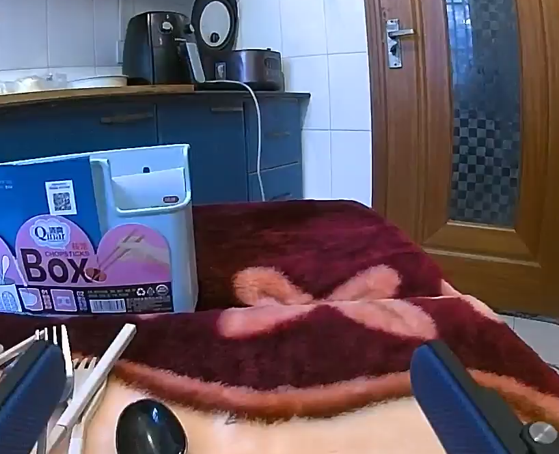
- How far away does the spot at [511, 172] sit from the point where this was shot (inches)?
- about 50.3 inches
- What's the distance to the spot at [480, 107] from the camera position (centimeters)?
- about 127.5 centimeters
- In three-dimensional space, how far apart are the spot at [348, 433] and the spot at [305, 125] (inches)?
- about 61.0 inches
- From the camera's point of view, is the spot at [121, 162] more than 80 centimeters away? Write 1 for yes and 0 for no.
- 0
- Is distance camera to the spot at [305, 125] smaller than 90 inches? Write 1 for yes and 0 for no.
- 1
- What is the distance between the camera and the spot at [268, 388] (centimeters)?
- about 20.0 centimeters
